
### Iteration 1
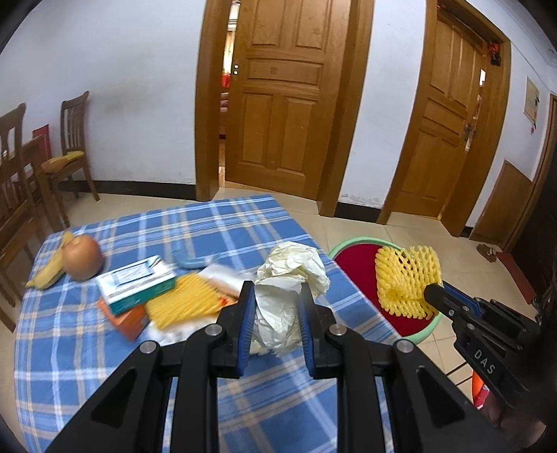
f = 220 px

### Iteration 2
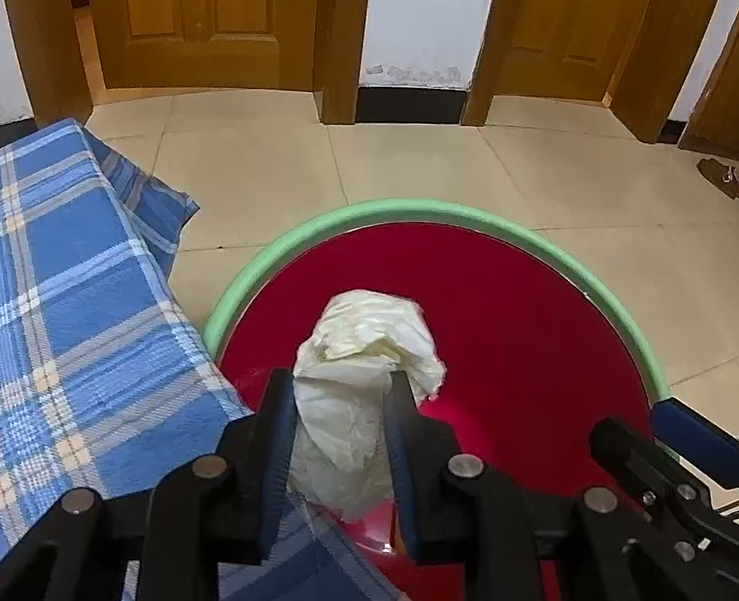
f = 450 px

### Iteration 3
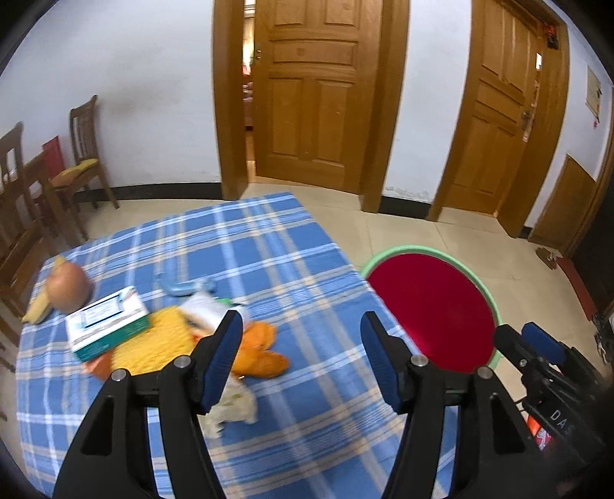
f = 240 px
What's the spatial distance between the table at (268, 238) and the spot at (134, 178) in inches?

65.8 inches

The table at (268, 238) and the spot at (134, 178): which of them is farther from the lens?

The spot at (134, 178)

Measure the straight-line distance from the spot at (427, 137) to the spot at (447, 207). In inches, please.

28.7 inches

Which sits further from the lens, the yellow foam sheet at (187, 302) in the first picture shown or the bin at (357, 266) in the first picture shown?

The bin

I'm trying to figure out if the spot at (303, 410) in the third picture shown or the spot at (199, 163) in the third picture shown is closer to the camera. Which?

The spot at (303, 410) in the third picture shown

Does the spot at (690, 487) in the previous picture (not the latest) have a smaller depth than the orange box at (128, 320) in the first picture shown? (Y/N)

Y

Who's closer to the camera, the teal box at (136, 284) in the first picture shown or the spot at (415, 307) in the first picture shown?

The spot at (415, 307) in the first picture shown

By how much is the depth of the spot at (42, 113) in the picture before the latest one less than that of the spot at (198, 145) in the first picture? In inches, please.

13.0 inches

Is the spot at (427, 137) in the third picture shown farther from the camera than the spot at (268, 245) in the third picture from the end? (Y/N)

Y

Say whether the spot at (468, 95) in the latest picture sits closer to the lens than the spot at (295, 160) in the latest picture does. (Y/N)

Y

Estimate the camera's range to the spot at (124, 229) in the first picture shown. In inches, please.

13.9 inches

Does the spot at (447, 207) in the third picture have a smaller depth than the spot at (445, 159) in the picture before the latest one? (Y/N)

N

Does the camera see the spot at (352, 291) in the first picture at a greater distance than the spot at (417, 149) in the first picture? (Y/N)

N

